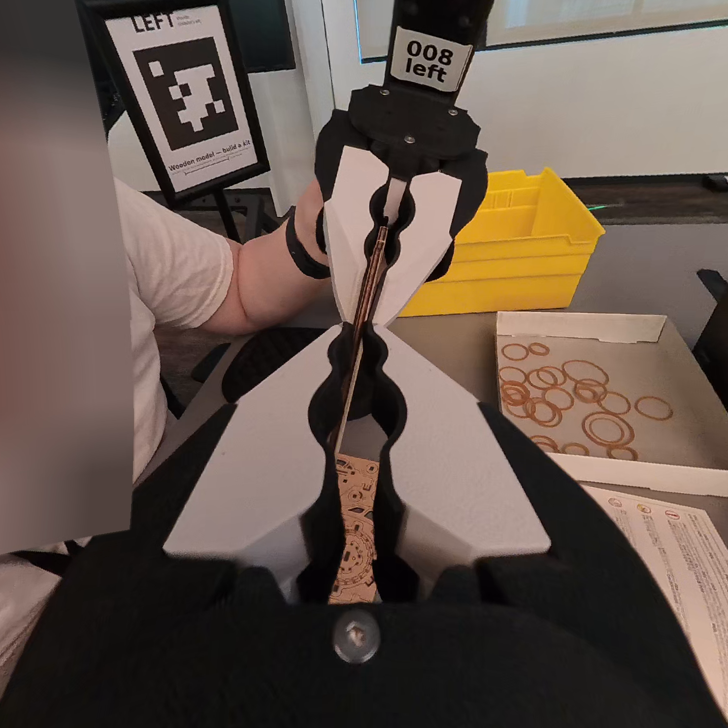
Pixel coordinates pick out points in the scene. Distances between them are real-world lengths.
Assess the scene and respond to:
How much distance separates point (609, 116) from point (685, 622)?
2856mm

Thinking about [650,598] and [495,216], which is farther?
[495,216]

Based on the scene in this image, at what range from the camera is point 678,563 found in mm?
257

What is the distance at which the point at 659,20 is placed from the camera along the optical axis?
2.037 meters

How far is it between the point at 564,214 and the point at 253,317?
1.324 feet

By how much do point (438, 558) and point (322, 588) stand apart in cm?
24.8

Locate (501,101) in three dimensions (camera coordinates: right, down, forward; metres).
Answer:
(0.810, -1.555, 2.338)

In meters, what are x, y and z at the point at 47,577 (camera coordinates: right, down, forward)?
(-0.242, 0.162, 0.303)

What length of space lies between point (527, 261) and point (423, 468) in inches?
16.46

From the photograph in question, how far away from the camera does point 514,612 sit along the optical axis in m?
0.053

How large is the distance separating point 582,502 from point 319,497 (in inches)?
1.87

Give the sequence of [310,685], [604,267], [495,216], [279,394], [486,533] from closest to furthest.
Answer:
1. [310,685]
2. [486,533]
3. [279,394]
4. [604,267]
5. [495,216]

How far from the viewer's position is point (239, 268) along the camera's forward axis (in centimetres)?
44.3

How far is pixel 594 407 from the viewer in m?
0.374

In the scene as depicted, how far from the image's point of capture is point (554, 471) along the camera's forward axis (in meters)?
0.078

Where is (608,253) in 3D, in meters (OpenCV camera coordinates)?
(0.347, -0.157, 0.563)

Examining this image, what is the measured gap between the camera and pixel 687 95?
7.046 feet

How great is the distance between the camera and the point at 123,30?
0.620 metres

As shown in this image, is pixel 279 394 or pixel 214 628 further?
pixel 279 394

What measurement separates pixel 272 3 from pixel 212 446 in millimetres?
1463

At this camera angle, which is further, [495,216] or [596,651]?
[495,216]

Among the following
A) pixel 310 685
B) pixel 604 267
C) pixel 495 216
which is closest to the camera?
pixel 310 685

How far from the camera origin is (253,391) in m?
0.099
